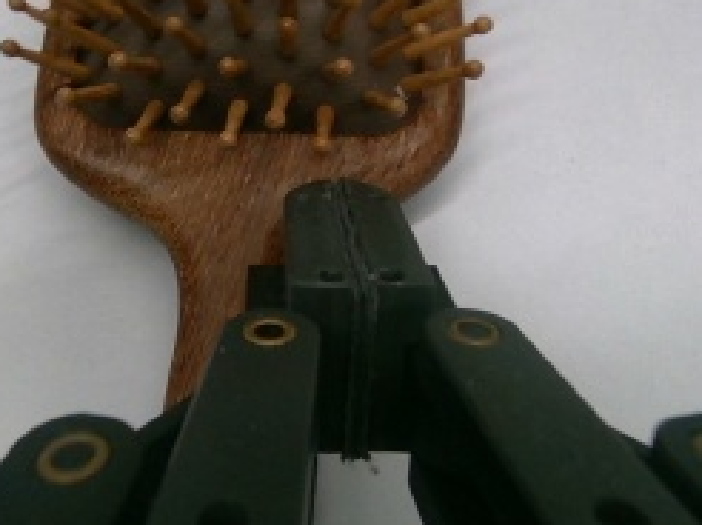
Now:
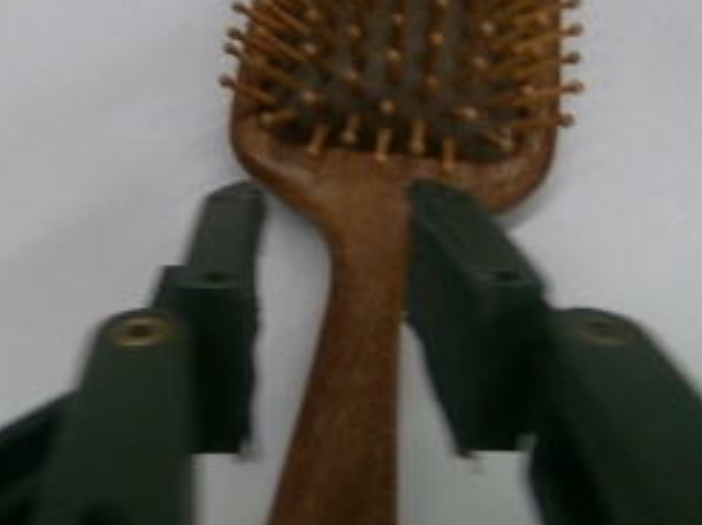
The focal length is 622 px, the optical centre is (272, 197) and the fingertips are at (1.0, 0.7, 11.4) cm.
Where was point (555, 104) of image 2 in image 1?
[458, 51]
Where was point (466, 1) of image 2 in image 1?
out of view
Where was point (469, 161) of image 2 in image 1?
[352, 134]
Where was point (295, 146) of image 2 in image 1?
[119, 133]
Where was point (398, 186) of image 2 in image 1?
[262, 177]
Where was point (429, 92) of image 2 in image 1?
[289, 43]
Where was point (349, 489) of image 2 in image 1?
out of view
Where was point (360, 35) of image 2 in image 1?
out of view
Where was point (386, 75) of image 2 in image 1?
[232, 25]
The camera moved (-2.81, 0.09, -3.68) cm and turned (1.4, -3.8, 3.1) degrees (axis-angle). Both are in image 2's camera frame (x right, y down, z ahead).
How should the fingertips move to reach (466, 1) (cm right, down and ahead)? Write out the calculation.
In image 1: out of view, so can't triangulate
Depth ≈ 15.4 cm
Right of the camera = (x − centre x) × depth / focal length = (466 − 272) × 15.4 / 622 = 4.8 cm
Down from the camera = (y − centre y) × depth / focal length = (1 − 197) × 15.4 / 622 = -4.9 cm
From the fingertips = (right, down, depth) − fingertips = (4.8, -4.9, 15.4) − (1.0, 0.7, 11.4) = (3.8, -5.6, 4.0) cm
Is that point where the fingertips would close? no
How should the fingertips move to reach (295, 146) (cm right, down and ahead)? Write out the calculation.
In image 1: (119, 133)
Lens distortion: small
With the camera's turn undone = (119, 133) rotated by (-1.4, 3.8, -3.1) degrees = (160, 156)
Disparity in x = 160 − 295 = -135 px
Pixels from centre = 160 − 272 = -112 px
Depth = (focal length × move right − pixels from centre × move ahead) / disparity = (622 × (-2.81) − (-112) × (-3.68)) / (-135) = (-1747.82 − 412.16) / (-135) = -2159.98 / (-135) = 16.0 cm
Right of the camera = (x − centre x) × depth / focal length = (295 − 272) × 16.0 / 622 = 0.6 cm
Down from the camera = (y − centre y) × depth / focal length = (146 − 197) × 16.0 / 622 = -1.3 cm
From the fingertips = (right, down, depth) − fingertips = (0.6, -1.3, 16.0) − (1.0, 0.7, 11.4) = (-0.4, -2.0, 4.6) cm
Is that point where the fingertips would close? no
